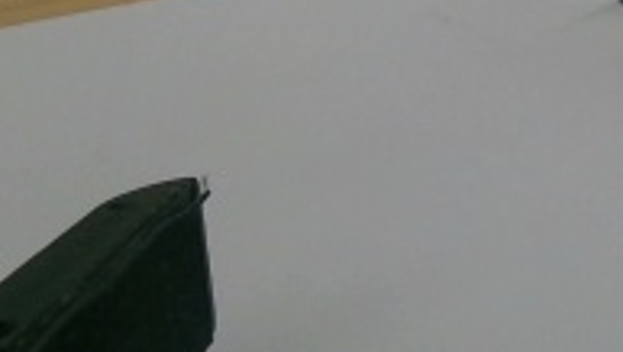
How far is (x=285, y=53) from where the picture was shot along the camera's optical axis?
37.1 cm

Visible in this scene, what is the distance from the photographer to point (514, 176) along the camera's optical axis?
11.15 inches

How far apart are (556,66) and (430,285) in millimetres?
168

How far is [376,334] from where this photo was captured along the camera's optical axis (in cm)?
22.8

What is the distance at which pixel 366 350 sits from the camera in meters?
0.22

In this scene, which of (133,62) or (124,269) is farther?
(133,62)

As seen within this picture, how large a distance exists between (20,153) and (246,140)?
0.299ft

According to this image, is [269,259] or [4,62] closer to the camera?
[269,259]

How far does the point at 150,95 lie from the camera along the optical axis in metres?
0.34

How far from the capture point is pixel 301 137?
0.31 metres

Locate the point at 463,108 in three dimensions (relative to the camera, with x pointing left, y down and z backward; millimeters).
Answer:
(-72, -32, -324)

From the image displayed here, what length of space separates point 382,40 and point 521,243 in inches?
6.41

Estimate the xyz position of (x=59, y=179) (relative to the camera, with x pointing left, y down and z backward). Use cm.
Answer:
(9.7, 0.1, -30.1)

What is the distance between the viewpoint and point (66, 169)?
0.31 metres

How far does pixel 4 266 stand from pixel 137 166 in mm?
63

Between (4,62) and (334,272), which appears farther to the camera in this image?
(4,62)

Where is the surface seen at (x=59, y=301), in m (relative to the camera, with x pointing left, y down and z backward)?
(0.022, 0.011, -0.069)

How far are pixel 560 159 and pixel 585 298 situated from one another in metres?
0.08

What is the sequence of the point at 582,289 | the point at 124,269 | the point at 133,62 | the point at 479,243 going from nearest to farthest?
the point at 124,269, the point at 582,289, the point at 479,243, the point at 133,62

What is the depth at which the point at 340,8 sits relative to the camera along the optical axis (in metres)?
0.41

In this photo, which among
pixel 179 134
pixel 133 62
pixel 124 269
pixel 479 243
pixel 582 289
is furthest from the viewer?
pixel 133 62

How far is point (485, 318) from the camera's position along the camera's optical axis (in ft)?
0.75

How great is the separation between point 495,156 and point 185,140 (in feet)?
0.44
